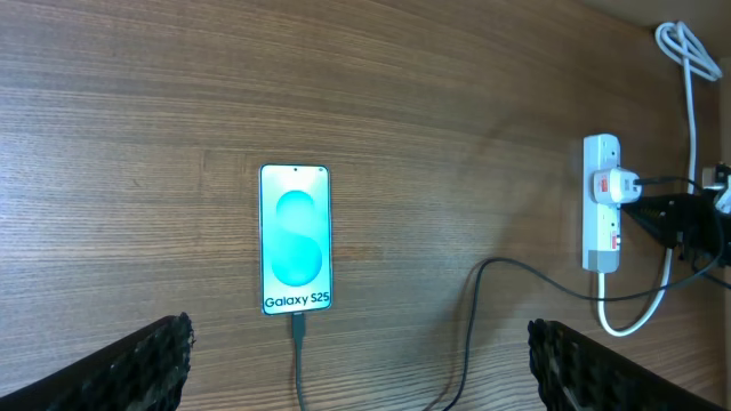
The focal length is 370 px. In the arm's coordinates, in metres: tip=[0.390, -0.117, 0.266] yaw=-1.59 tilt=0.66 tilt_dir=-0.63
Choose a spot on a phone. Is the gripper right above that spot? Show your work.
Phone: at (295, 235)
Going straight down, the gripper lands at: (243, 259)
Error right in the picture ≈ 0.048 m
Error up in the picture ≈ 0.023 m
Picture right, in the arm's axes = (cos(yaw), sin(yaw)) = (cos(-1.59), sin(-1.59)) = (-0.019, -1.000)
Picture up, in the arm's axes = (-sin(yaw), cos(yaw)) = (1.000, -0.019)
Move = error right · picture right + error up · picture up = 0.048 · (-0.019, -1.000) + 0.023 · (1.000, -0.019) = (0.022, -0.048) m
Target = tip + move = (0.390, -0.117) + (0.022, -0.048) = (0.412, -0.165) m
Distance to move = √(0.022² + (-0.048)²) = 0.053 m
Lined up (within 0.02 m)? 0.053 ≥ 0.02, so no
